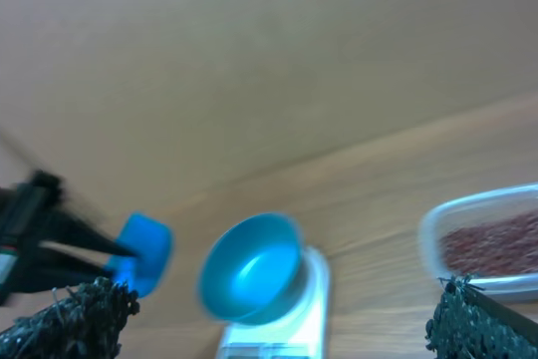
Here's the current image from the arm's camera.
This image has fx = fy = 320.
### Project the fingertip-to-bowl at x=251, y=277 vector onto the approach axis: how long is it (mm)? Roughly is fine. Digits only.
330

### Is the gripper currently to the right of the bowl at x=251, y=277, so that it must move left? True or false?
True

